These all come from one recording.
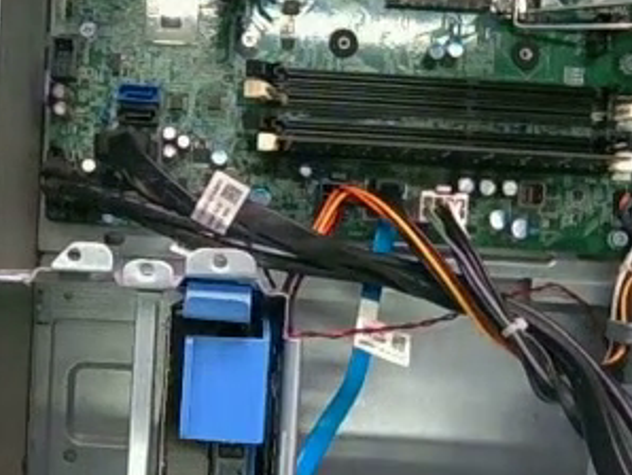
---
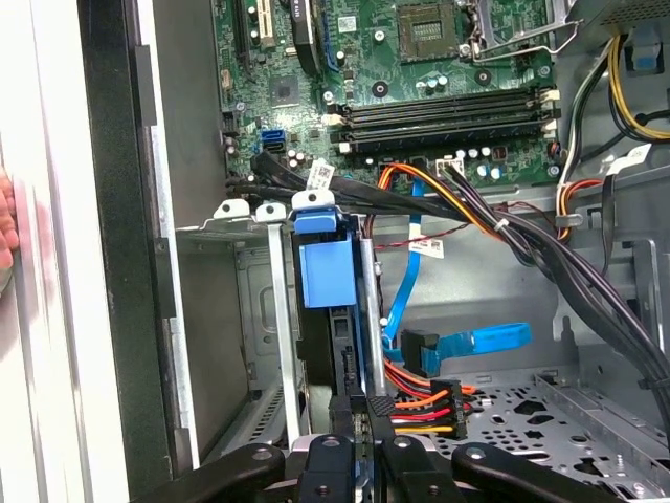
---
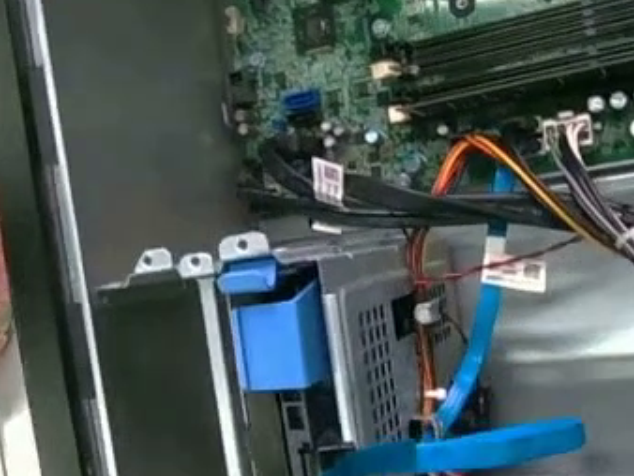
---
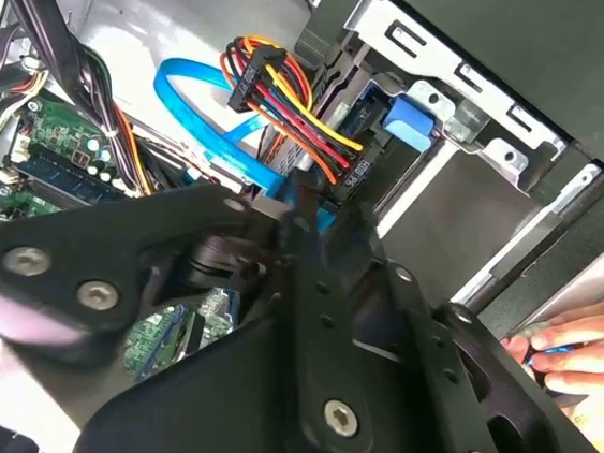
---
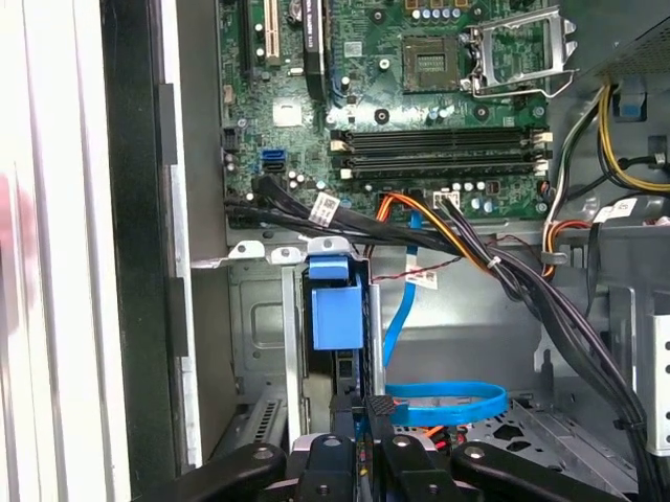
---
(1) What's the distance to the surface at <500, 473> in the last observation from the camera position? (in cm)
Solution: 9.9 cm
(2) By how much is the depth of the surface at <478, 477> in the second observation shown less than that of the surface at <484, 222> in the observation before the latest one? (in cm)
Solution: 9.5 cm
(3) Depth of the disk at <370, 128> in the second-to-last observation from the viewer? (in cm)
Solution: 15.3 cm
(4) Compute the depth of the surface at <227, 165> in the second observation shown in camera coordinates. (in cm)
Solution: 30.8 cm
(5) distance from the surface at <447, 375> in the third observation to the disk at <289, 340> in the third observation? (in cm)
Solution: 10.6 cm
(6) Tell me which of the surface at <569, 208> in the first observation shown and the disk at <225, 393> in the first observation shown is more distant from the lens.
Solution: the surface at <569, 208> in the first observation shown
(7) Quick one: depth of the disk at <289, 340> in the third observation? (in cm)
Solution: 22.0 cm
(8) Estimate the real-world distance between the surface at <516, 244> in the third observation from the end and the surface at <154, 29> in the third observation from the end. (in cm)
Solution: 17.5 cm
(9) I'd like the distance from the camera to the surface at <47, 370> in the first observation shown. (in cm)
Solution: 35.1 cm
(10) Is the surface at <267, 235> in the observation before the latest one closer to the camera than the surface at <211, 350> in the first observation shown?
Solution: yes
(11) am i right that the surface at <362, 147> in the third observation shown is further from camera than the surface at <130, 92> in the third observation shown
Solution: yes
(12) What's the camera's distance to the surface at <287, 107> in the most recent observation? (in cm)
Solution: 31.0 cm
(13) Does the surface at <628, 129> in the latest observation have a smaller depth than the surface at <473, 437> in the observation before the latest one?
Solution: no
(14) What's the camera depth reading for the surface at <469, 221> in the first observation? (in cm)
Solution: 35.5 cm
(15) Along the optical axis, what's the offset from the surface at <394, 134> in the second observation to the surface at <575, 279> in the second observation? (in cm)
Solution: -8.6 cm
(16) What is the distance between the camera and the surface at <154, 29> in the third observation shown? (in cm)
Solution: 32.0 cm
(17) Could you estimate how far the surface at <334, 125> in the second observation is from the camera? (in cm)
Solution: 29.3 cm
